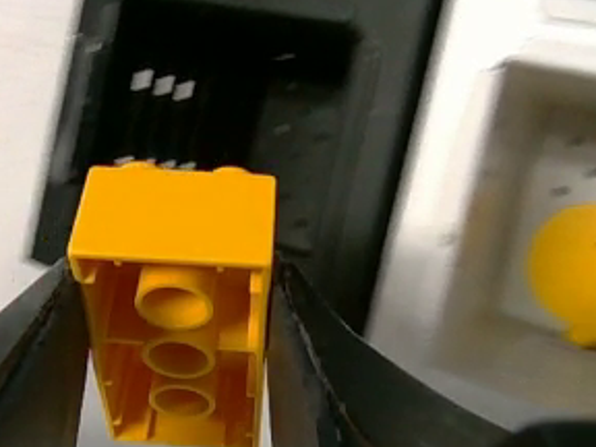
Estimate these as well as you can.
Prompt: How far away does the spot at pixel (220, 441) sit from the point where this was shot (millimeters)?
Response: 166

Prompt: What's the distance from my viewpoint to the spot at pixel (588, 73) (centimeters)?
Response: 18.3

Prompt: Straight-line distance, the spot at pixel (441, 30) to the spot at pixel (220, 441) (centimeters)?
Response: 10.9

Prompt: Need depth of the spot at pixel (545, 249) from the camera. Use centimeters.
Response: 26.0

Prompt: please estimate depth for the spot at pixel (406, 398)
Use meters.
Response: 0.087

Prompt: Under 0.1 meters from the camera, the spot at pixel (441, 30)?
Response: No

